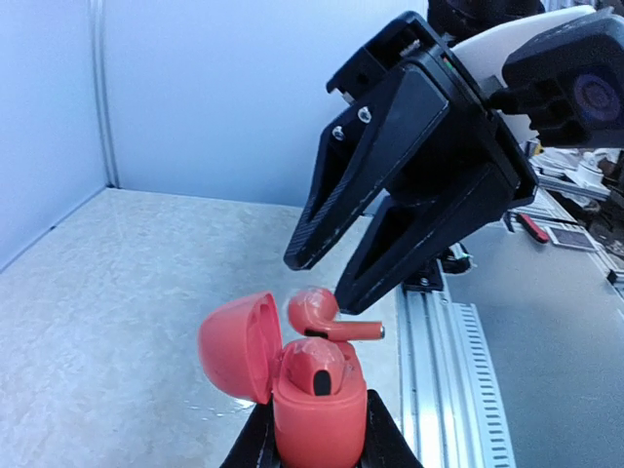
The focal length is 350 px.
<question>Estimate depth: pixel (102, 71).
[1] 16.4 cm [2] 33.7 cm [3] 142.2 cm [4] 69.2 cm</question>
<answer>[4] 69.2 cm</answer>
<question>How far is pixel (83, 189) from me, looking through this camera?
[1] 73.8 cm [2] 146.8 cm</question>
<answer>[1] 73.8 cm</answer>
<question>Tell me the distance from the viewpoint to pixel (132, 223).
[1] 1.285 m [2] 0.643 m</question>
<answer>[2] 0.643 m</answer>
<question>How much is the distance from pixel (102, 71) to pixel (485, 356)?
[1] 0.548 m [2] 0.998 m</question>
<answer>[2] 0.998 m</answer>
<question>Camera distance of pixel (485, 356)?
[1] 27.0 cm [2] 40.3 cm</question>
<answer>[2] 40.3 cm</answer>
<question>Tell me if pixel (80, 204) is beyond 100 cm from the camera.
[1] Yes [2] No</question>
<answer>[2] No</answer>
